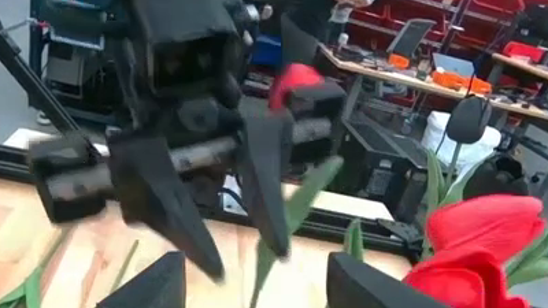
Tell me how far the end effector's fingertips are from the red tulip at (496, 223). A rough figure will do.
14 cm

